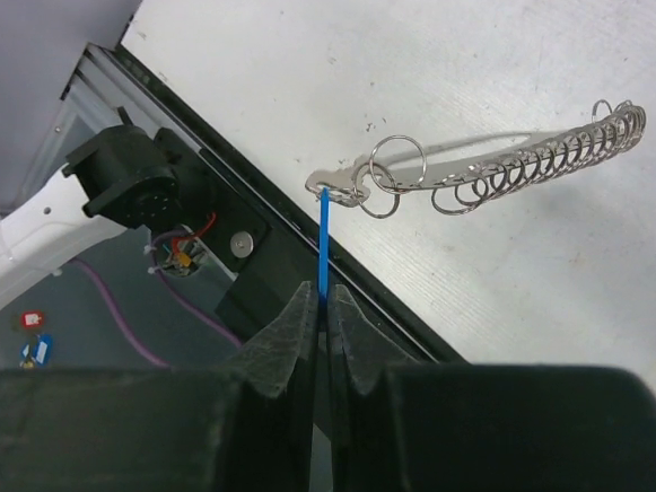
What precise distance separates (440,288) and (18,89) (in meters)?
0.59

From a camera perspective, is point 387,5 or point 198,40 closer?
point 387,5

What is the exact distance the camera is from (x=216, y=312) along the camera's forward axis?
515 mm

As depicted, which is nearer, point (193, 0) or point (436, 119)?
point (436, 119)

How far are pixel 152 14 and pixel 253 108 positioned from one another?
8.23 inches

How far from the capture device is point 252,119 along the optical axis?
0.49 m

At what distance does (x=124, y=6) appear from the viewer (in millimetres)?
599

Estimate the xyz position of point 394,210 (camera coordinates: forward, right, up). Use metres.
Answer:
(0.422, 0.063, 0.034)

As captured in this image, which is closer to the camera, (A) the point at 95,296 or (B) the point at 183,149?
(B) the point at 183,149

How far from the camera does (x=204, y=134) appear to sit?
524 mm

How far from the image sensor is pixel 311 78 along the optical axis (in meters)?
0.46

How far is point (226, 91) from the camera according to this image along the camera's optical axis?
50.4 cm

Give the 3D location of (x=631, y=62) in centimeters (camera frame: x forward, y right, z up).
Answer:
(33.6, 23.6, 14.2)

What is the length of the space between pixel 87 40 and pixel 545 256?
629mm

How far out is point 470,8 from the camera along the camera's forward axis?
1.272ft

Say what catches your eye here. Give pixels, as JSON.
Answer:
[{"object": "keyring", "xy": [518, 173]}, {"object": "small rings", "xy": [398, 166]}, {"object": "blue key", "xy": [323, 238]}]

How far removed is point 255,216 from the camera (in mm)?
481

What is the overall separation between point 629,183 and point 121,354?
0.59 metres
